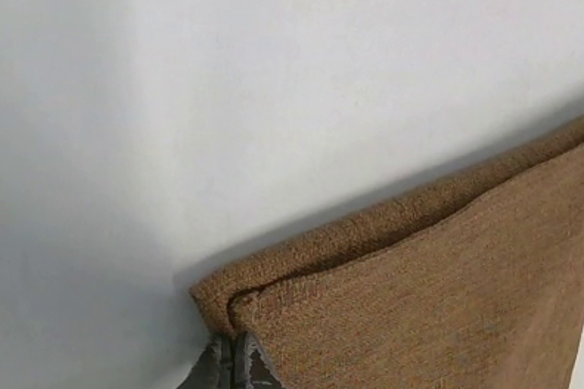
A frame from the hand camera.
In which direction and by how much should the end effector translate sideways to align with the brown cloth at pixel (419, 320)? Tell me briefly.
Probably 64 mm right.
How deep is the brown cloth relative to the fingertips, in the gripper's pointing direction? Tell me briefly.
Still 34 mm.
